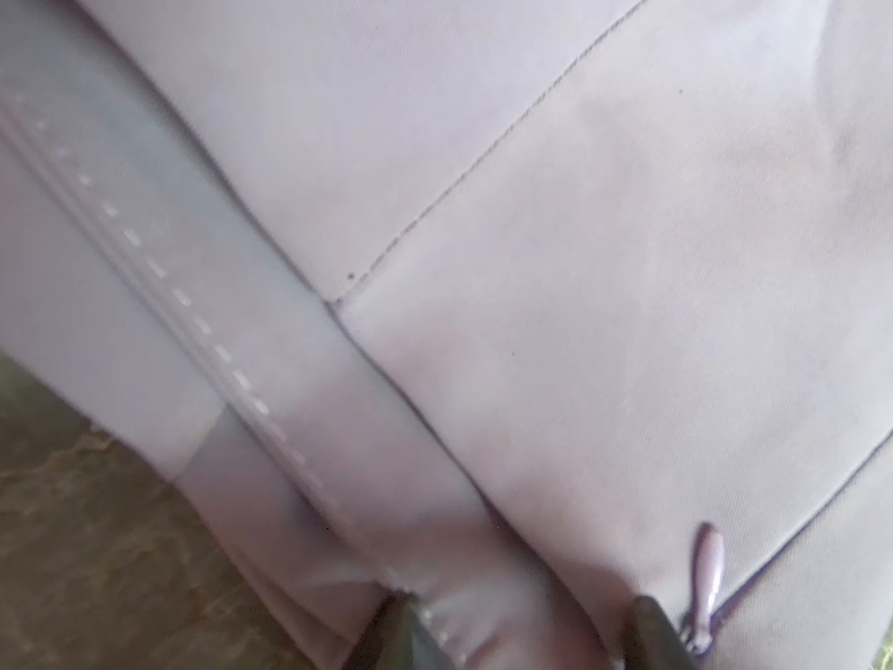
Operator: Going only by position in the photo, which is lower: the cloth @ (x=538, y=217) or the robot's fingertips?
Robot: the robot's fingertips
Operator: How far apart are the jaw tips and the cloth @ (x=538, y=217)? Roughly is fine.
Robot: 6 centimetres
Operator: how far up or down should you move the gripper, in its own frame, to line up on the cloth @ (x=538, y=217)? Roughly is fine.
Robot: up by 5 centimetres
